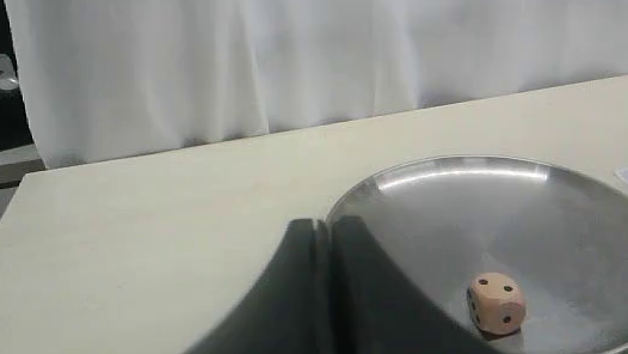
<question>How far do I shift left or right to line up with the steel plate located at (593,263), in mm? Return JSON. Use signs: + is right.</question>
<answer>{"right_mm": 192}</answer>
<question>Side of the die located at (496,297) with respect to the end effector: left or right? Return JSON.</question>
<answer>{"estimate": "right"}</answer>
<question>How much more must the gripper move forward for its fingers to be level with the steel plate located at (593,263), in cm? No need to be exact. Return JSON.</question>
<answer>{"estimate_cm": 27}</answer>
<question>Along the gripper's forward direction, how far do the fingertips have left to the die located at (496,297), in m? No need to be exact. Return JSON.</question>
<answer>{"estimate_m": 0.21}</answer>
